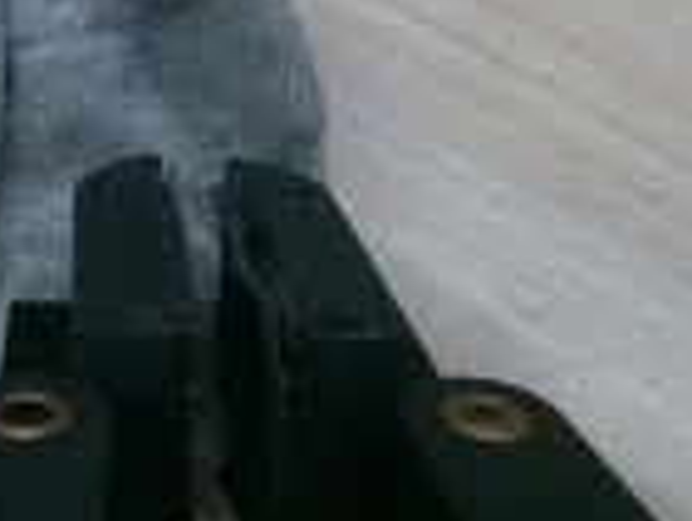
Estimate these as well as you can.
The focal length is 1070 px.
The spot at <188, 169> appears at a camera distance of 3.9 inches.
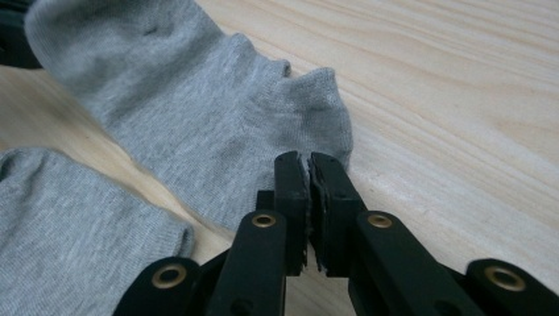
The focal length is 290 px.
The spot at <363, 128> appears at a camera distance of 5.0 inches.
